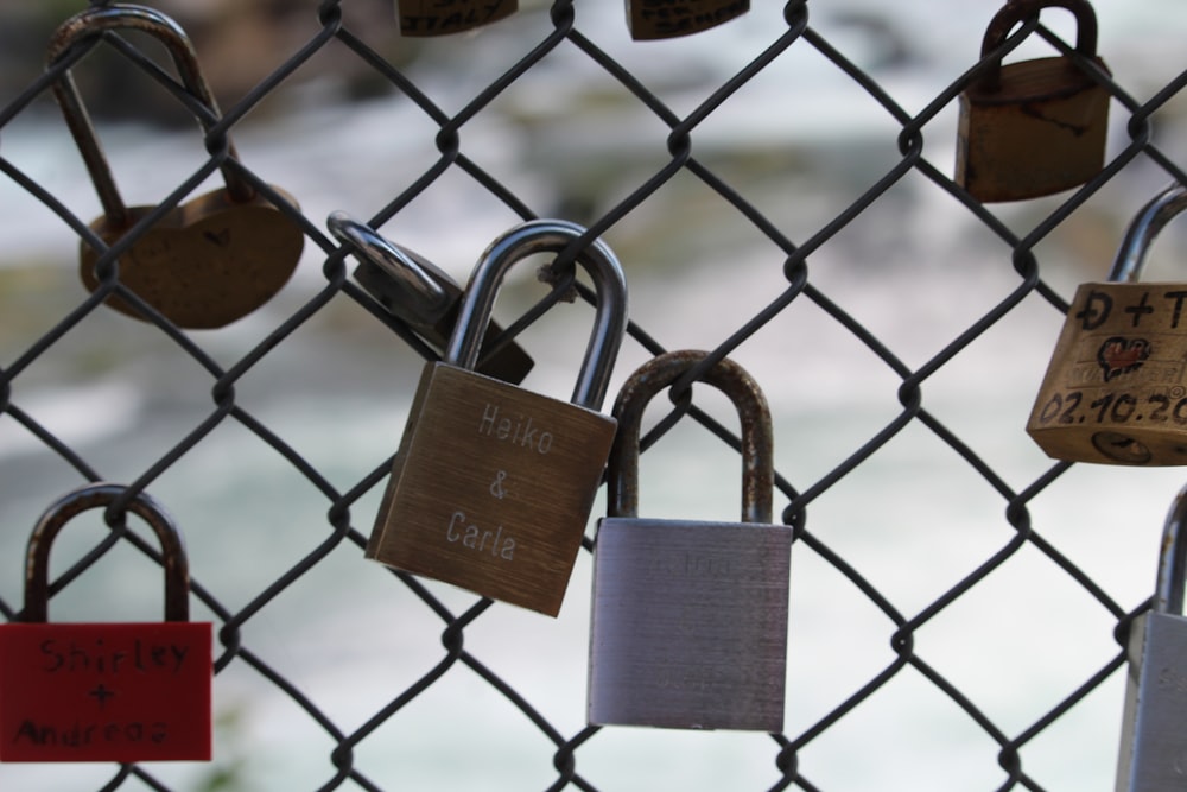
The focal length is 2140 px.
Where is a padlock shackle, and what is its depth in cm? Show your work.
Pixel: (520, 251)
Endpoints: (473, 272), (624, 331)
Size in the image = √((624 - 473)² + (331 - 272)²) = 162 px
Physical size ≈ 3.3 cm
Distance = focal length × physical size / size in the image = 2140 × 3.3 / 162 = 43.6 cm
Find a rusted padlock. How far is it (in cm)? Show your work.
Pixel: (421, 297)
Endpoints: (329, 219), (521, 380)
Size in the image = √((521 - 329)² + (380 - 219)²) = 251 px
Physical size ≈ 5.0 cm
Distance = focal length × physical size / size in the image = 2140 × 5.0 / 251 = 42.6 cm
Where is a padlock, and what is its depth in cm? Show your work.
Pixel: (505, 448)
Endpoints: (462, 587), (572, 223)
Size in the image = √((572 - 462)² + (587 - 223)²) = 380 px
Physical size ≈ 7.4 cm
Distance = focal length × physical size / size in the image = 2140 × 7.4 / 380 = 41.7 cm
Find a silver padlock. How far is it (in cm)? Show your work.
Pixel: (691, 583)
Endpoints: (687, 726), (694, 352)
Size in the image = √((694 - 687)² + (726 - 352)²) = 374 px
Physical size ≈ 7.5 cm
Distance = focal length × physical size / size in the image = 2140 × 7.5 / 374 = 42.9 cm
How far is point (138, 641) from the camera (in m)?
0.438
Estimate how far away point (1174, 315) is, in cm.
43.7
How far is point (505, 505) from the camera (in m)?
0.415
